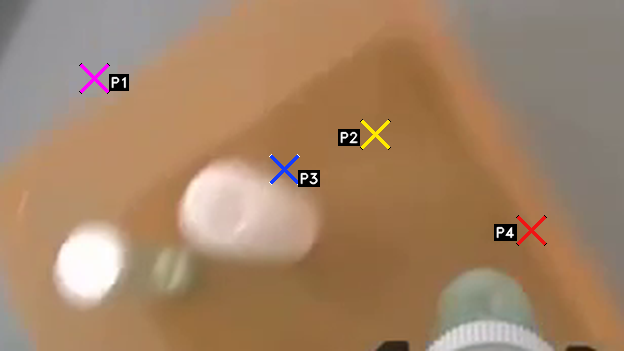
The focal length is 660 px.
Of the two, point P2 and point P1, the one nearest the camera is point P2.
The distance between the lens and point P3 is 308 mm.
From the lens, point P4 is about 265 mm away.
